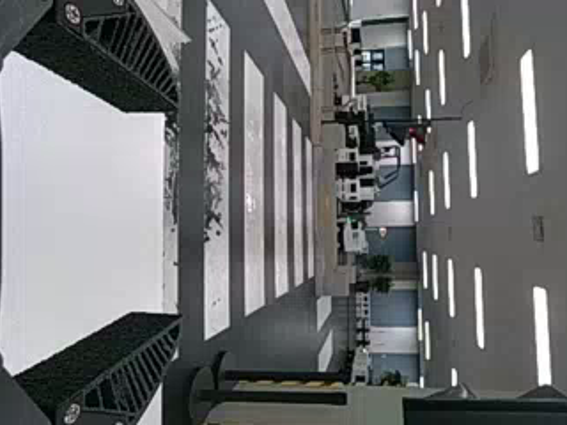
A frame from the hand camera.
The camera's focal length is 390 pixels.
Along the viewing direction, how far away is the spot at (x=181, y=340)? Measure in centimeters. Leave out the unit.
220.6
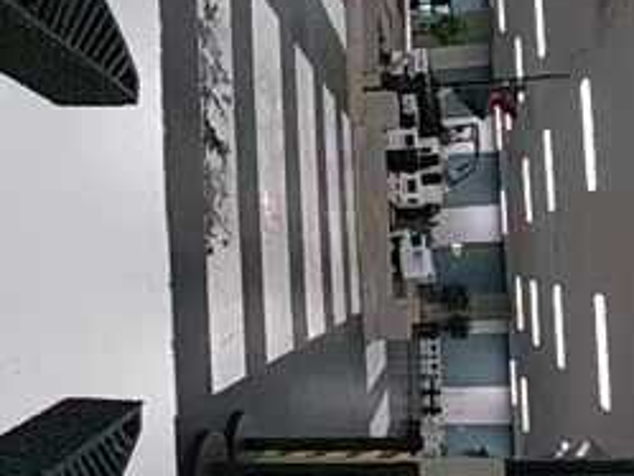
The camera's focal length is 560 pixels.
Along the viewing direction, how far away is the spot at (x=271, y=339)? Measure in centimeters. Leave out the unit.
326.1
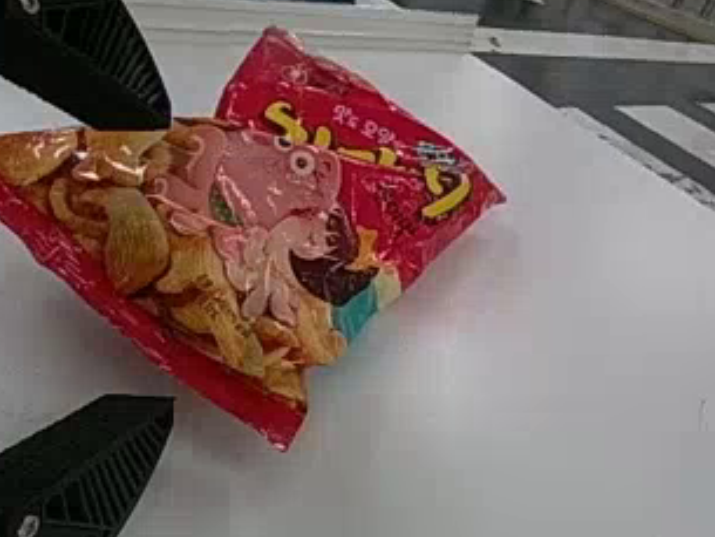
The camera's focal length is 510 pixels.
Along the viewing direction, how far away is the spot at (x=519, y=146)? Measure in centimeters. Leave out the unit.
45.5
